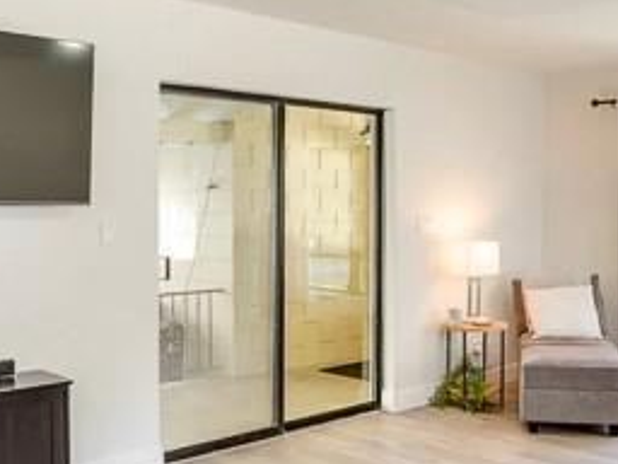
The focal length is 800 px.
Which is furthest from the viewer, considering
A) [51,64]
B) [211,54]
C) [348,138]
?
[348,138]

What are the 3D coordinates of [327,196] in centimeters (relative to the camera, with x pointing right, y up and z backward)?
(13, 24, -539)

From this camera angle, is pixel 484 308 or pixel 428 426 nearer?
pixel 428 426

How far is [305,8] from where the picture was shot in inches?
178

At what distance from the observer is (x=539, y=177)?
6.76 metres

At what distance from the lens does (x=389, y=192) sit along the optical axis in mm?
5604

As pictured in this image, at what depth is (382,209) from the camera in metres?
5.64

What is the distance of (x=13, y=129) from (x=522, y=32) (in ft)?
10.2

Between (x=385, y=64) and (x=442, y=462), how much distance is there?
2.65 meters

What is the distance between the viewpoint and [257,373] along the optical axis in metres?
5.06

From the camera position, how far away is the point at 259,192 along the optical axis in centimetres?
498

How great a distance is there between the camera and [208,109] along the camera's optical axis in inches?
186

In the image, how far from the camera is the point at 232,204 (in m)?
4.85

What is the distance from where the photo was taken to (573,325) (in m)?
5.60

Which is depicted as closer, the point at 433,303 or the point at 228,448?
the point at 228,448

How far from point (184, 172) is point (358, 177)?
1.43 metres

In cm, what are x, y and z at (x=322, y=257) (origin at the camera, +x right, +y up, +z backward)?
(10, -16, -538)

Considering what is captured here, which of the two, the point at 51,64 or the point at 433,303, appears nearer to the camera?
the point at 51,64

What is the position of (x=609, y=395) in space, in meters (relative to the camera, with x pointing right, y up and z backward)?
(1.88, -1.01, -4.90)

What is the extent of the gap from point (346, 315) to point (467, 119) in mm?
1798

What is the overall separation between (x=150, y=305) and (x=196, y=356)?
1.74 ft

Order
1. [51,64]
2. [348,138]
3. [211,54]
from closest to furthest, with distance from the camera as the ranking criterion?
[51,64]
[211,54]
[348,138]

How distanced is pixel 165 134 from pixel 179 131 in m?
0.11
